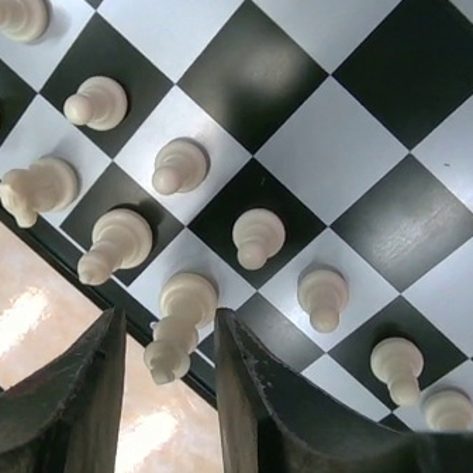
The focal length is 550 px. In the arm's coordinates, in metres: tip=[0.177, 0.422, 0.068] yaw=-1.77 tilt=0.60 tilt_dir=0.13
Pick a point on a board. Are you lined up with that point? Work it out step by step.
Board: at (399, 78)
Where the gripper would land if lowered straight down: (192, 278)
Gap right in the image: about 0.056 m
Gap up in the image: about 0.063 m
Image right, in the arm's axes = (cos(yaw), sin(yaw)) = (cos(-1.77), sin(-1.77)) = (-0.198, -0.980)
Image up, in the arm's axes = (-sin(yaw), cos(yaw)) = (0.980, -0.198)
Move = gap right * image right + gap up * image up = 0.056 * (-0.198, -0.980) + 0.063 * (0.980, -0.198) = (0.051, -0.067) m
Goal = tip + move = (0.177, 0.422) + (0.051, -0.067) = (0.228, 0.355) m
Length of the move = sqrt(0.051^2 + (-0.067)^2) = 0.084 m
Lined up (within 0.02 m)? 0.084 >= 0.02, so no
